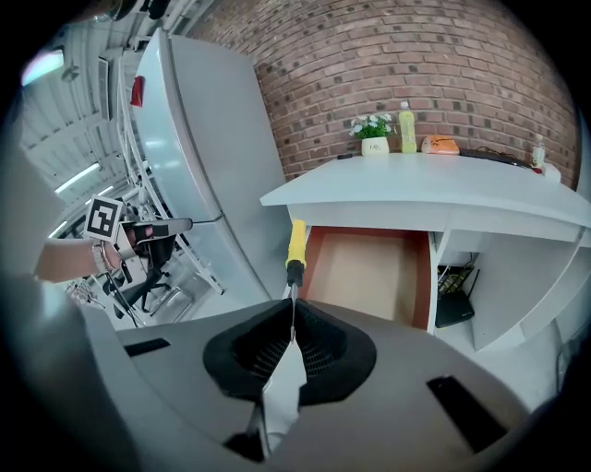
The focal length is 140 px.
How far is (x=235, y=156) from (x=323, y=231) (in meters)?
0.47

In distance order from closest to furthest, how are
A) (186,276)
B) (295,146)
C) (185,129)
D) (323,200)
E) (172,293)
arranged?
(323,200) → (185,129) → (295,146) → (172,293) → (186,276)

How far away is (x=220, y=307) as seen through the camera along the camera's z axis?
3.128ft

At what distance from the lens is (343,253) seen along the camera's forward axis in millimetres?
380

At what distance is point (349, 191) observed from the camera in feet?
0.64

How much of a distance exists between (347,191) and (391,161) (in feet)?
1.00

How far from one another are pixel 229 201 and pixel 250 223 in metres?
0.14

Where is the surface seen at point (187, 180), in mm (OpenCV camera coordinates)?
(-359, -184, 391)

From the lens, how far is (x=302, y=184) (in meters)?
0.30

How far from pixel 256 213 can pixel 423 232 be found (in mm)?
631

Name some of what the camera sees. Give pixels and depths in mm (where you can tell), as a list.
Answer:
- bottle (406,126)
- flower pot (375,140): 475 mm
- router (455,307)
- screwdriver (296,246)
- drawer (369,274): 321 mm

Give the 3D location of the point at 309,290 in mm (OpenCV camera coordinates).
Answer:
(45, 156, 364)

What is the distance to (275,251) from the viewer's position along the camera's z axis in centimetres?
79.1

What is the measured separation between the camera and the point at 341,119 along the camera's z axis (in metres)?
0.56

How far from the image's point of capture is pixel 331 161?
1.953 ft

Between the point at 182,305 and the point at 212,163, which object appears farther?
the point at 182,305

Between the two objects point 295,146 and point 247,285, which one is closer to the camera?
point 247,285

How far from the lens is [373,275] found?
316 mm
